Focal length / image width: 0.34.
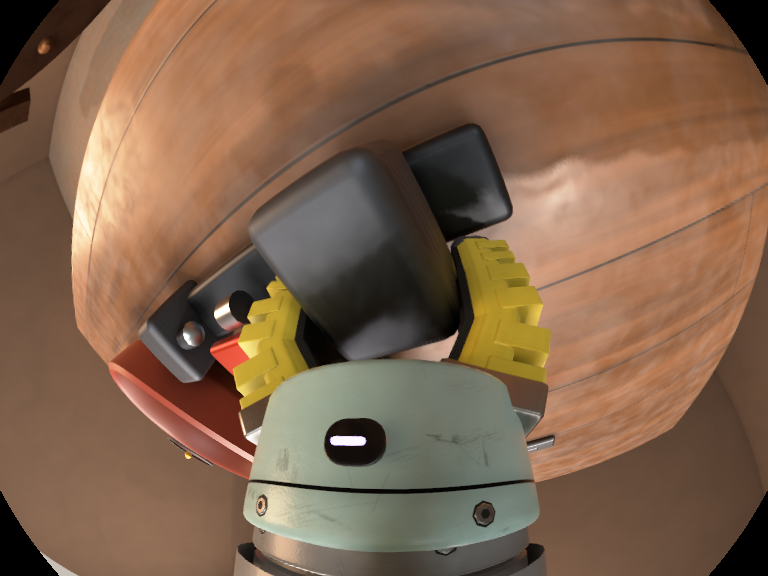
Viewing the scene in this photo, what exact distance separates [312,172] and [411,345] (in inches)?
2.47

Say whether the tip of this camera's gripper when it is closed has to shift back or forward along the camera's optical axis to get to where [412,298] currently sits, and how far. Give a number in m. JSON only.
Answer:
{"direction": "back", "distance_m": 0.043}

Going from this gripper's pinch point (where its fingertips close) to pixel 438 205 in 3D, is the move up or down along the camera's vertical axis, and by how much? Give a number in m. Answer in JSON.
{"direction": "up", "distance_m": 0.037}

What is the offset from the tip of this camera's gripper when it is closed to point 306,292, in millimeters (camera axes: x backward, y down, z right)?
(38, 2, -28)

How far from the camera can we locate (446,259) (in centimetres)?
9.9

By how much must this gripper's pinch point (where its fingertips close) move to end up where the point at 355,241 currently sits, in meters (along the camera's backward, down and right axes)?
(0.051, -0.012, -0.011)

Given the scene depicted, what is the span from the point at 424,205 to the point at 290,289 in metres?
0.059

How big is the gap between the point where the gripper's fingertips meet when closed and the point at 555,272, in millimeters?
113

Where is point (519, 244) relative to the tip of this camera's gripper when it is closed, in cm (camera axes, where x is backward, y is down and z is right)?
(-2.3, -2.6, 7.8)

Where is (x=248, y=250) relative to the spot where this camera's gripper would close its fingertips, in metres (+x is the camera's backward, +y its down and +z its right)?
(-0.024, -0.022, -0.085)

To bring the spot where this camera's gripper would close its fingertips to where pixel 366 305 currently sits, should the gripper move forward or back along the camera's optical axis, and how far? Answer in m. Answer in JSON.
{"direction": "back", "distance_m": 0.039}

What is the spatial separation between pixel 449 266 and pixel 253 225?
7.2 centimetres

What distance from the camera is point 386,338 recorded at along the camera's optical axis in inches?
3.41

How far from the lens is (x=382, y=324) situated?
0.083m

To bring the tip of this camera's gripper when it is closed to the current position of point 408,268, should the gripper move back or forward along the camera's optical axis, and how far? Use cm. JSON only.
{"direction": "back", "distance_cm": 4.8}

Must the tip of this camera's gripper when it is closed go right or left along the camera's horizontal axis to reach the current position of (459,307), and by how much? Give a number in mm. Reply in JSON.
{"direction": "right", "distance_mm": 25}

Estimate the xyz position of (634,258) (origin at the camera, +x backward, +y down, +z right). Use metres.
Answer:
(-0.127, -0.021, 0.181)

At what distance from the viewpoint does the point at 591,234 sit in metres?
0.127

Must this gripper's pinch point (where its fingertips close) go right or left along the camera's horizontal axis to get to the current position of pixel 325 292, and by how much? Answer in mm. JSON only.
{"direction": "left", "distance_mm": 21}

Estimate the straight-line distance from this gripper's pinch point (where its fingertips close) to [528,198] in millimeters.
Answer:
92
